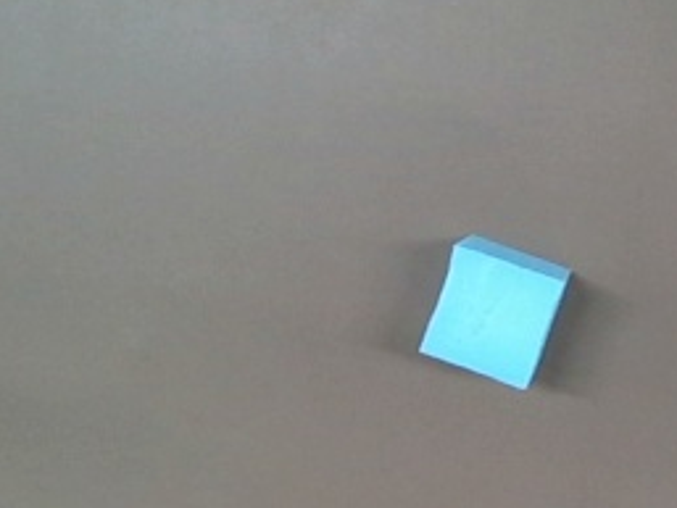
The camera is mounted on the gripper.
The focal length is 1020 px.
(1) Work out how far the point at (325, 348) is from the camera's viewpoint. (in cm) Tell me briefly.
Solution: About 61.1 cm.
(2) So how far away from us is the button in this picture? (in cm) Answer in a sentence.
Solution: I don't see a button.
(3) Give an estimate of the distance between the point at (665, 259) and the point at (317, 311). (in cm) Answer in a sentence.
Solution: It comes to 20.4 cm.
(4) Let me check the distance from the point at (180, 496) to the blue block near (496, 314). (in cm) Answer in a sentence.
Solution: It comes to 24.7 cm.
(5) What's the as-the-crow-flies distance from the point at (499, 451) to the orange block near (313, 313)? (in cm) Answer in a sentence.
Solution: I can't tell, because I don't see any orange block.
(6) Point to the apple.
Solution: This image doesn't seem to have an apple in it.
